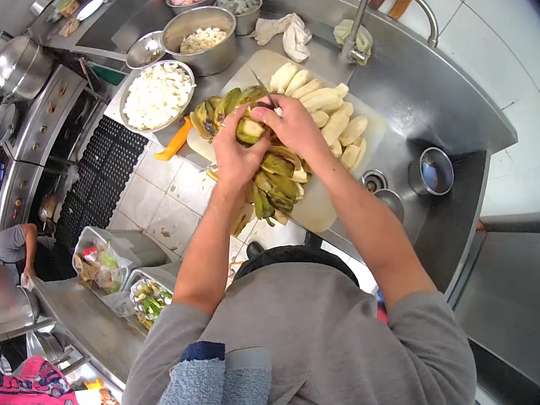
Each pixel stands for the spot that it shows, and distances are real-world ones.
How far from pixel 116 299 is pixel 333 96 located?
1124 millimetres

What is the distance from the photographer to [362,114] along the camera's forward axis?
51.0cm

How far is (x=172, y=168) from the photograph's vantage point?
135.5 cm

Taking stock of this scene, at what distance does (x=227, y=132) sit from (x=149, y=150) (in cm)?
125.7

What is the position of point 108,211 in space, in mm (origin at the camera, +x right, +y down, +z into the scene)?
(-1118, 55, 1317)

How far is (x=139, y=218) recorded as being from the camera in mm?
1322

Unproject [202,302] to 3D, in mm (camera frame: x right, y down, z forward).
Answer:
(-107, 164, 337)

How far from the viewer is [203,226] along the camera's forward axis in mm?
367

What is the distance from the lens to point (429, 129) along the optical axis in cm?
65.9

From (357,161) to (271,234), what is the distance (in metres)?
0.90

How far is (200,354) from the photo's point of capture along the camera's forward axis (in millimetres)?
153

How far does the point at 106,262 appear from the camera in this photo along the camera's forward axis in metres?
0.85

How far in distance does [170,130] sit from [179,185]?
2.850 feet

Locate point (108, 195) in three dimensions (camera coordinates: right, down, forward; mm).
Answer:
(-1130, -58, 1334)

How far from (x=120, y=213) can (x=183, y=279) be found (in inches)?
51.48

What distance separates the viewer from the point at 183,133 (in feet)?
1.66

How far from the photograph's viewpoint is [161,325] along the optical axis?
27.1 centimetres

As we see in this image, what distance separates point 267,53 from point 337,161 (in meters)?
0.38
